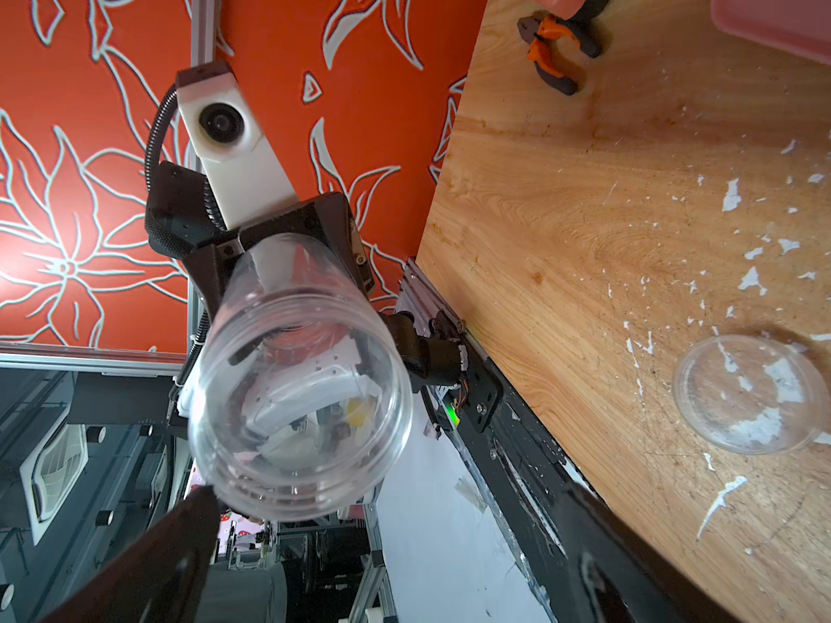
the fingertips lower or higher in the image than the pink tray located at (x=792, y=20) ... lower
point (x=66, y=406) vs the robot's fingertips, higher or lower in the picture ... higher
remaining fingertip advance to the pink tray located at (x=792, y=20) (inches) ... 7.7
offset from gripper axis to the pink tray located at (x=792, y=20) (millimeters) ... right by 240 / up by 136
